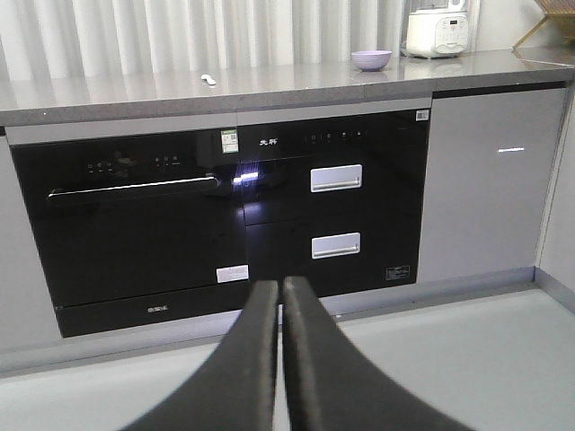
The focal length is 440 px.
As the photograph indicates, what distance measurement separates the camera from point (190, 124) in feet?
3.955

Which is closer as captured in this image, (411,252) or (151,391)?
(151,391)

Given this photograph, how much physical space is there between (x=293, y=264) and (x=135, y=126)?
0.645 m

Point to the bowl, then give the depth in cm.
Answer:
(372, 61), 144.6 cm

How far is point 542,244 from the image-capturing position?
159.9cm

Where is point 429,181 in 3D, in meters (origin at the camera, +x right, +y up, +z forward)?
(0.482, 0.045, 1.421)

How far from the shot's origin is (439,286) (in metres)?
1.608

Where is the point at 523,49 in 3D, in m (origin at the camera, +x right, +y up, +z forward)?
(1.023, 0.609, 1.867)

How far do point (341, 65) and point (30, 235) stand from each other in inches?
47.00

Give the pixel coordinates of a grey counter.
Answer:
(135, 89)

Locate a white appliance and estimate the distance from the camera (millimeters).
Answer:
[436, 30], 1658 millimeters

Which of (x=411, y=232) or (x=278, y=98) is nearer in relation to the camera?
(x=278, y=98)

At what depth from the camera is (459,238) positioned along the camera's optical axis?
60.33 inches

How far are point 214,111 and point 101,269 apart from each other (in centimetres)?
56.7

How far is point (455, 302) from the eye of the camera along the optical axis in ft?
5.367

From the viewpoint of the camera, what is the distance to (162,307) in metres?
1.400

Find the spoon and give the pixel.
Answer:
(209, 80)

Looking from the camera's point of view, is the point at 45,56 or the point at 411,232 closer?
the point at 411,232

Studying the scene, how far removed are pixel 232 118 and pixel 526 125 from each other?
3.020ft

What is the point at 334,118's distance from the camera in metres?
1.283

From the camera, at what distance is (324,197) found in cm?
137.3
